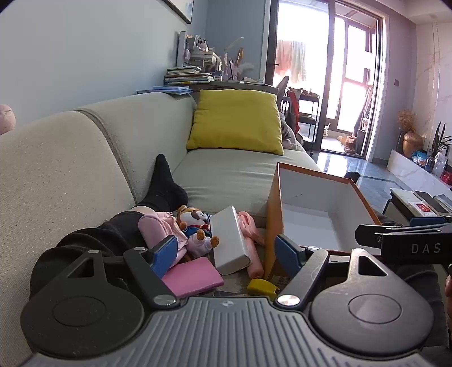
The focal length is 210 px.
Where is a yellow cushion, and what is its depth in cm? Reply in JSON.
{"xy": [236, 120], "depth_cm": 96.9}
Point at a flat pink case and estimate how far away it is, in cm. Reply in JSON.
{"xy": [192, 278], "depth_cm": 30.6}
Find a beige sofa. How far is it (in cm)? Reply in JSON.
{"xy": [71, 169], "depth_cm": 30.7}
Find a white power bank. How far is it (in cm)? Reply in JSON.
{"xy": [230, 240], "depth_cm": 36.9}
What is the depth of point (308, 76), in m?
2.740
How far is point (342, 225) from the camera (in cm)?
48.2
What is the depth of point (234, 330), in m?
0.049
